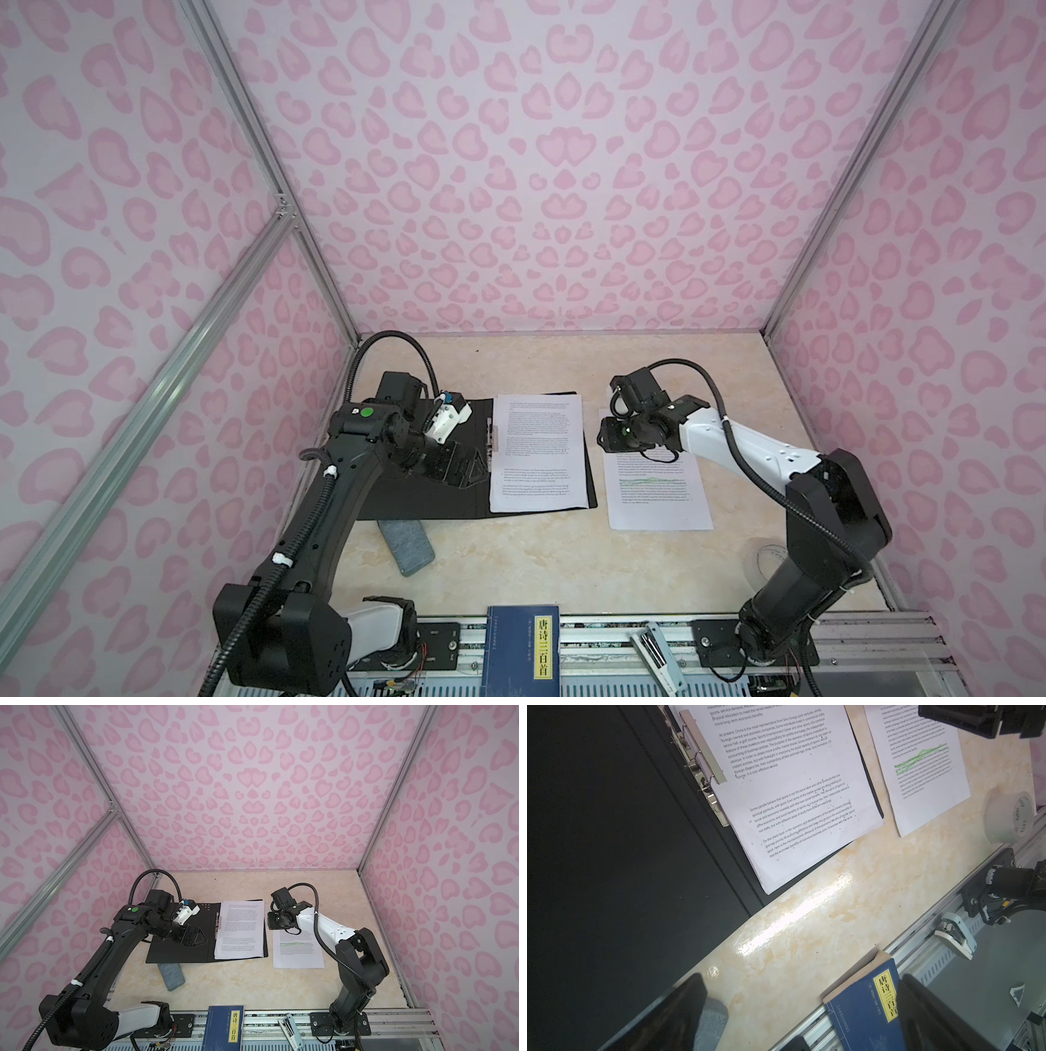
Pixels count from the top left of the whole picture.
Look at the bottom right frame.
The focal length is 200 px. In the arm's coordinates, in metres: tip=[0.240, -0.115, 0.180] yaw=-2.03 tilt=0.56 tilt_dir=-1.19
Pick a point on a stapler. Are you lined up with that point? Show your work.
Stapler: at (955, 936)
Going straight down, the gripper lands at: (744, 905)
Gap right in the image: about 0.389 m
Gap up in the image: about -0.089 m
Image right, in the arm's axes = (cos(yaw), sin(yaw)) = (cos(-2.03), sin(-2.03)) = (-0.443, -0.896)
Image up, in the arm's axes = (-sin(yaw), cos(yaw)) = (0.896, -0.443)
Move = gap right * image right + gap up * image up = 0.389 * (-0.443, -0.896) + (-0.089) * (0.896, -0.443) = (-0.252, -0.309) m
Target = tip + move = (0.240, -0.115) + (-0.252, -0.309) = (-0.012, -0.424) m
Length of the move = sqrt((-0.252)^2 + (-0.309)^2) = 0.399 m
Lined up (within 0.02 m)? 0.399 >= 0.02, so no
